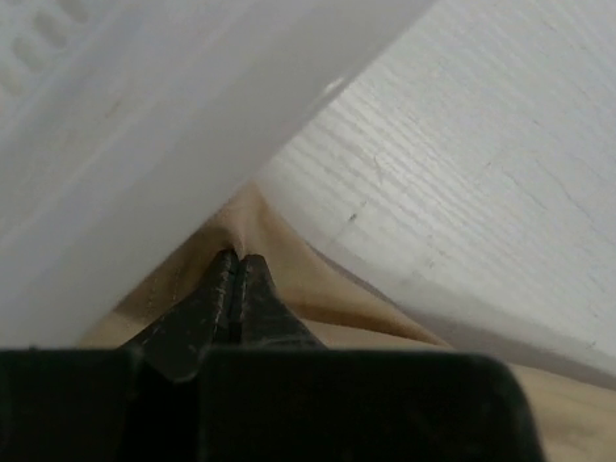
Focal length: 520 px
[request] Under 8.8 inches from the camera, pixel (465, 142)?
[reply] yes
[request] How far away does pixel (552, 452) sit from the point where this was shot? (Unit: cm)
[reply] 20.6 centimeters
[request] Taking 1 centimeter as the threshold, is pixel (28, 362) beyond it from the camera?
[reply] yes
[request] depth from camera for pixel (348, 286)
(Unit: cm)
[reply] 17.1 centimeters
